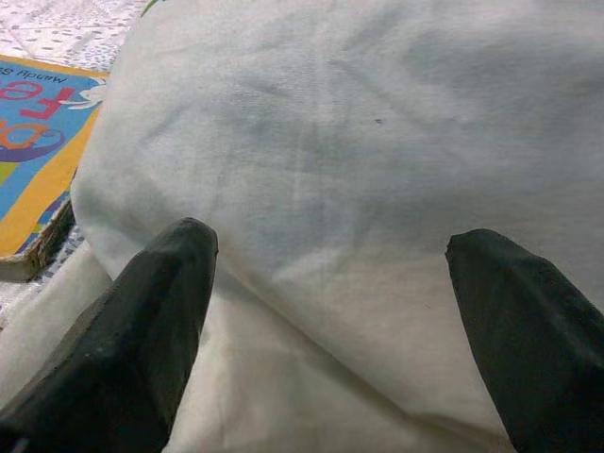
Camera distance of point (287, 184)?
4.7 inches
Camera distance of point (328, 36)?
4.6 inches
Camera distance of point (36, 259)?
7.0 inches
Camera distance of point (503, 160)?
4.1 inches
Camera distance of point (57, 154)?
9.1 inches
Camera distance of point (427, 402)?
4.7 inches
